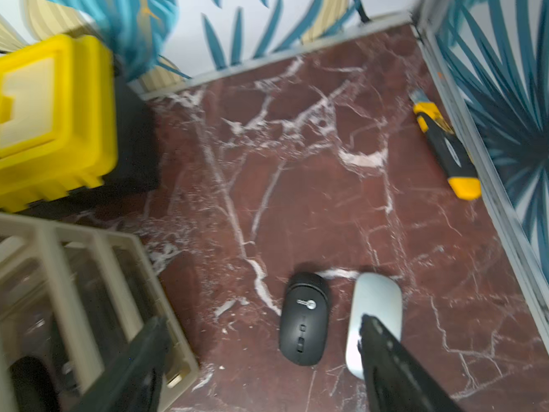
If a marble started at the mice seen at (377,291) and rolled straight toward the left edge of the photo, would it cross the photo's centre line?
Yes.
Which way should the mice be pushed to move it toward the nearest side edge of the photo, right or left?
Right.
